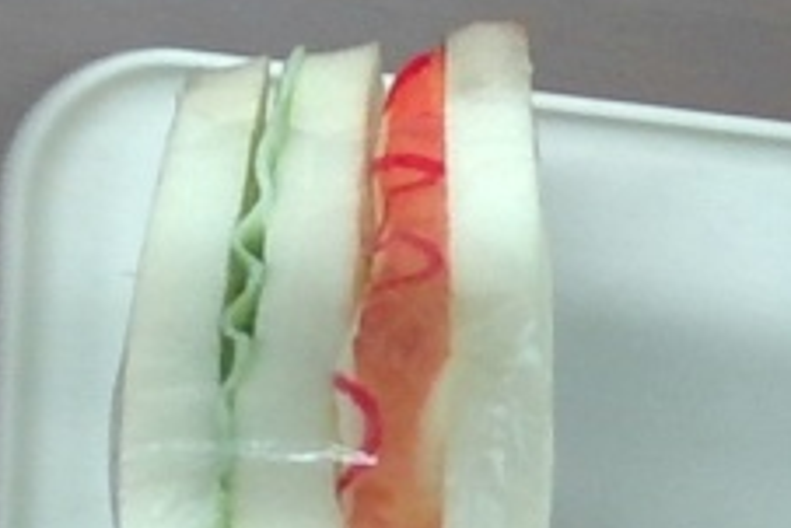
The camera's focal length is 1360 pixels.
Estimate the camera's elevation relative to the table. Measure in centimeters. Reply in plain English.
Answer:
The camera is 29 centimeters above the table.
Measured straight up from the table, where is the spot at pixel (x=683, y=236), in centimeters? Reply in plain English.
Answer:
Relative to the table, the height of the spot at pixel (x=683, y=236) is 0 centimeters.
